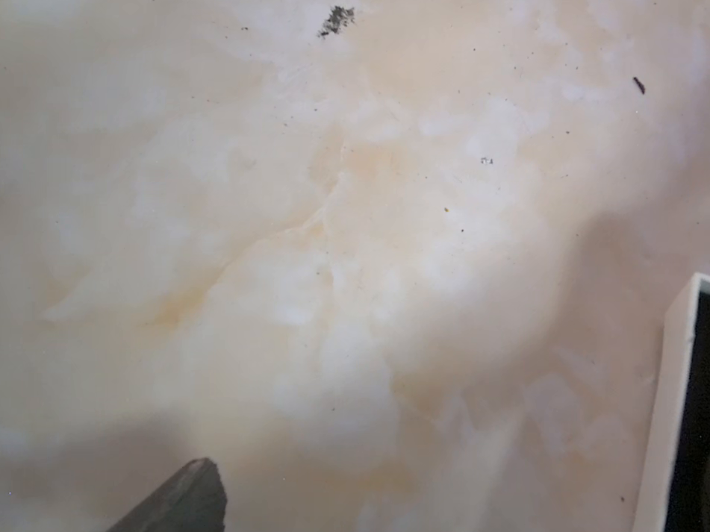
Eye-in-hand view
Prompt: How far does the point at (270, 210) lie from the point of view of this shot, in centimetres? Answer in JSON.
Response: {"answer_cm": 13.4}

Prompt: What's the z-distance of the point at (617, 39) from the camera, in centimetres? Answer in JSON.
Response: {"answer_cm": 14.7}

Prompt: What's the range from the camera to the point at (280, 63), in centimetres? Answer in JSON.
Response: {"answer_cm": 14.3}

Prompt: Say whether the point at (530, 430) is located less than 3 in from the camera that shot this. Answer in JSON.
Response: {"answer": false}

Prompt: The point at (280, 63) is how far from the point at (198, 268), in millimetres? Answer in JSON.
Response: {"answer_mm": 57}

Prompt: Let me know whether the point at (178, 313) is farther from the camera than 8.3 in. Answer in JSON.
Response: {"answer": false}

